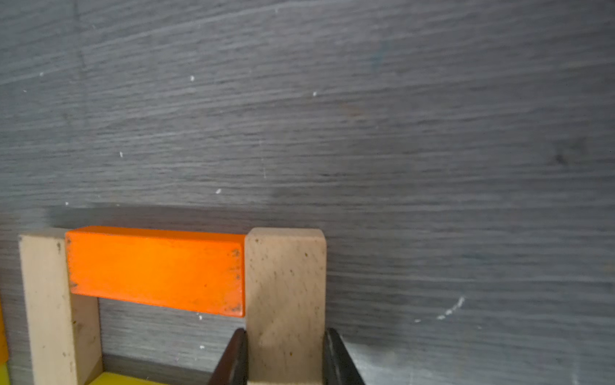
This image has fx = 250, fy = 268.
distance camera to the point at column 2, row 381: 0.135 m
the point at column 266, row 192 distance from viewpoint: 0.102 m
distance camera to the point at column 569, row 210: 0.086 m
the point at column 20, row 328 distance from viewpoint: 0.135 m
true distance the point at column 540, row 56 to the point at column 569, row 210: 0.047 m
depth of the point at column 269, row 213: 0.103 m
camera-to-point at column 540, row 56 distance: 0.084 m
